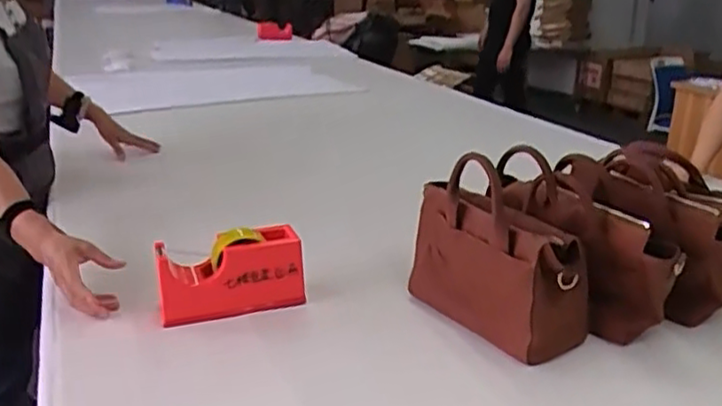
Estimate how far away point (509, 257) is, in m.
0.892
